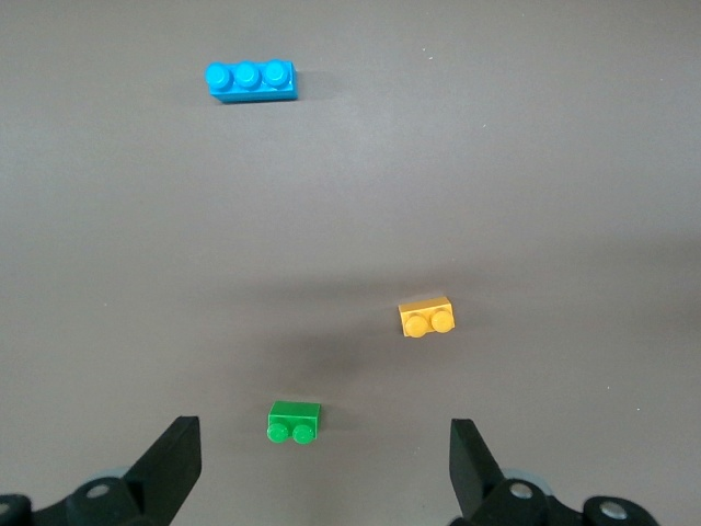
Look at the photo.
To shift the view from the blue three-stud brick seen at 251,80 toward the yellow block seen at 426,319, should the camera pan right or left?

right

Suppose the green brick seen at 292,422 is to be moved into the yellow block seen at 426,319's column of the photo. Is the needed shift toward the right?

yes

